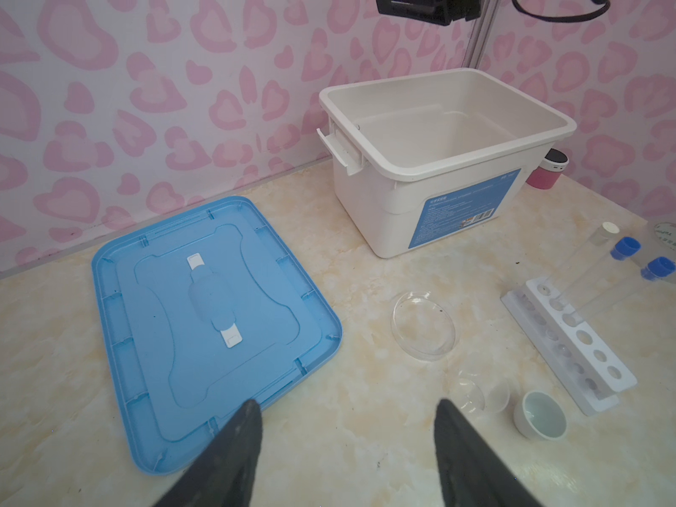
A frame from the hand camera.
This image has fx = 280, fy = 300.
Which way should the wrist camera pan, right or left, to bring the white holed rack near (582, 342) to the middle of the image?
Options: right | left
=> right
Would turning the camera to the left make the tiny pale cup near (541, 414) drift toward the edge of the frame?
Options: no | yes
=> yes
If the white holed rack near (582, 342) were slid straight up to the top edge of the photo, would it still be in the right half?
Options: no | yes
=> yes
